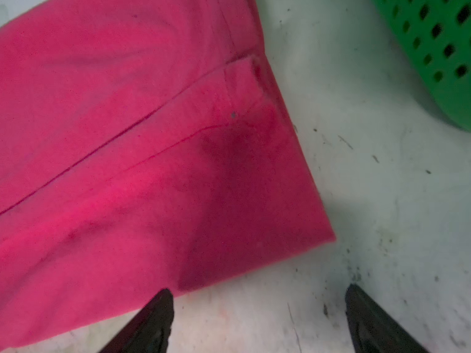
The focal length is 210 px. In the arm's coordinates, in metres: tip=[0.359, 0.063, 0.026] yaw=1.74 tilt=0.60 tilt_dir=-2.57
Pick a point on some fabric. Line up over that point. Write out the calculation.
Fabric: at (135, 182)
Going straight down, the gripper lands at: (259, 284)
Gap right in the image ≈ -0.070 m
Gap up in the image ≈ 0.050 m
Image right, in the arm's axes = (cos(yaw), sin(yaw)) = (cos(1.74), sin(1.74)) = (-0.168, 0.986)
Image up, in the arm's axes = (-sin(yaw), cos(yaw)) = (-0.986, -0.168)
Move = gap right × image right + gap up × image up = -0.070 × (-0.168, 0.986) + 0.050 × (-0.986, -0.168) = (-0.038, -0.077) m
Target = tip + move = (0.359, 0.063) + (-0.038, -0.077) = (0.321, -0.014) m
Length of the move = √((-0.038)² + (-0.077)²) = 0.086 m
Lined up before moving (within 0.02 m)? 0.086 ≥ 0.02, so no
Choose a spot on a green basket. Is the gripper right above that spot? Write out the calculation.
Green basket: at (470, 31)
Going straight down, the gripper lands at: (259, 284)
Gap right in the image ≈ 0.072 m
Gap up in the image ≈ 0.087 m
Image right, in the arm's axes = (cos(yaw), sin(yaw)) = (cos(1.74), sin(1.74)) = (-0.168, 0.986)
Image up, in the arm's axes = (-sin(yaw), cos(yaw)) = (-0.986, -0.168)
Move = gap right × image right + gap up × image up = 0.072 × (-0.168, 0.986) + 0.087 × (-0.986, -0.168) = (-0.098, 0.056) m
Target = tip + move = (0.359, 0.063) + (-0.098, 0.056) = (0.261, 0.119) m
Length of the move = √((-0.098)² + 0.056²) = 0.113 m
Lined up (within 0.02 m)? 0.113 ≥ 0.02, so no
